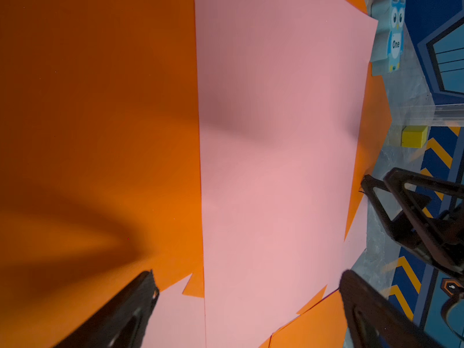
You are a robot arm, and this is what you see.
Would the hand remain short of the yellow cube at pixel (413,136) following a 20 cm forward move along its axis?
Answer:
Yes.
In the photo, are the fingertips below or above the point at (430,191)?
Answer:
Below.
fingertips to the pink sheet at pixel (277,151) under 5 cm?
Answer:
No.
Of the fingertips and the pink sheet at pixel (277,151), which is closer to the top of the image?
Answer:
The pink sheet at pixel (277,151).
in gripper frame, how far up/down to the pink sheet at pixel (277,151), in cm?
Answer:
up by 3.1
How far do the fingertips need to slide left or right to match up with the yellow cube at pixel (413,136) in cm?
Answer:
right by 29.5
